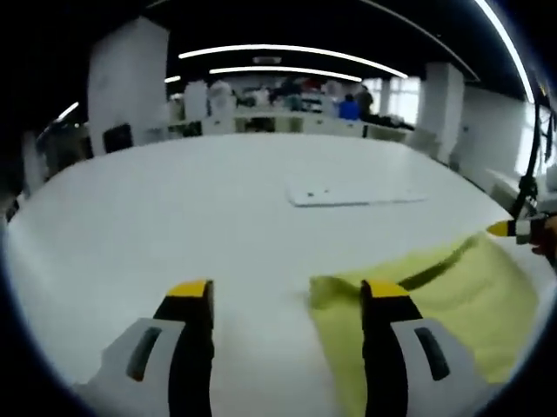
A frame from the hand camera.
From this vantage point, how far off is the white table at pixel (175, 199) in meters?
0.278 meters
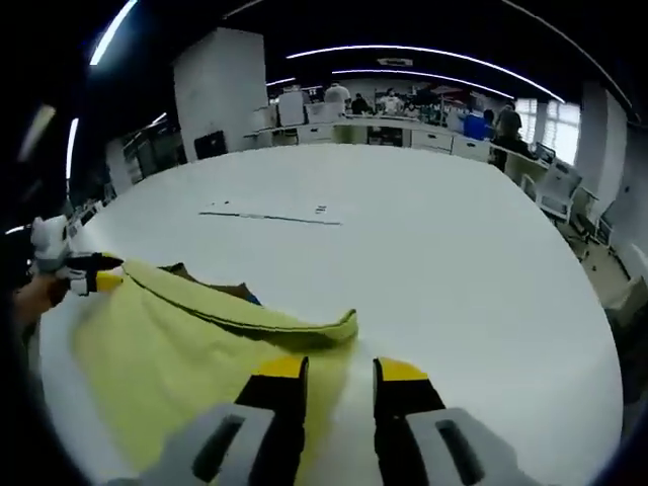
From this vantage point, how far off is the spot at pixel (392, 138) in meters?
3.894 meters
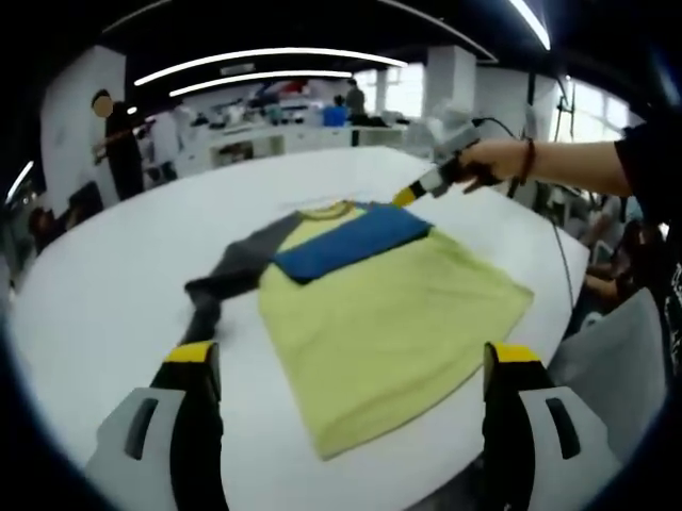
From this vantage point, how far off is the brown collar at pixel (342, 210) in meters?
0.487 meters
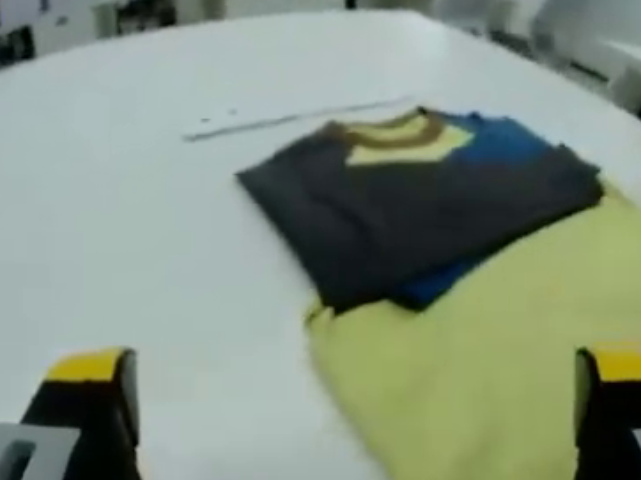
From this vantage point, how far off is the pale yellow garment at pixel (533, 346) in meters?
0.192 meters
